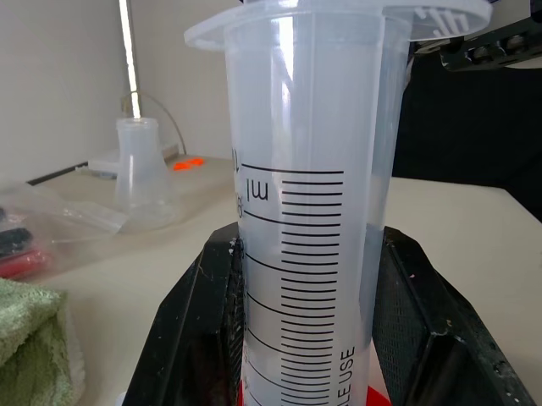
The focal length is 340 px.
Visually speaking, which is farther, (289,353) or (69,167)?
(69,167)

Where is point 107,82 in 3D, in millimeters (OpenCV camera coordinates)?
(-398, -300, 816)

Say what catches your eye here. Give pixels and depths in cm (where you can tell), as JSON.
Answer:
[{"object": "small clear flask", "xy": [140, 168]}, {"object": "syringe barrel", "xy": [309, 211], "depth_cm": 6.7}]

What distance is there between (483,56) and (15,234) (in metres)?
0.367

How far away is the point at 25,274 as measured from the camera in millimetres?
307

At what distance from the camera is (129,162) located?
387 millimetres

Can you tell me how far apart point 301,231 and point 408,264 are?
0.024 meters

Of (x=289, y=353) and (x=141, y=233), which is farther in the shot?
(x=141, y=233)

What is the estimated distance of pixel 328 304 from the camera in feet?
0.243

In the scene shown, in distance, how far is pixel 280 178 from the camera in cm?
6.7

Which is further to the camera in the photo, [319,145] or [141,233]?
[141,233]

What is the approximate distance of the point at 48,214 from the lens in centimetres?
35.0

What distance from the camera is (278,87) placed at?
0.064m

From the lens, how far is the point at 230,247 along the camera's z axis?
0.257 feet

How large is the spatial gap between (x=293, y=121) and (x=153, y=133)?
36.9 centimetres

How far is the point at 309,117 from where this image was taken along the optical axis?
2.47 inches

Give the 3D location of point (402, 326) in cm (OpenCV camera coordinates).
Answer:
(2.6, 2.5, 6.7)

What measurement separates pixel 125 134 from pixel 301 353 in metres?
0.358
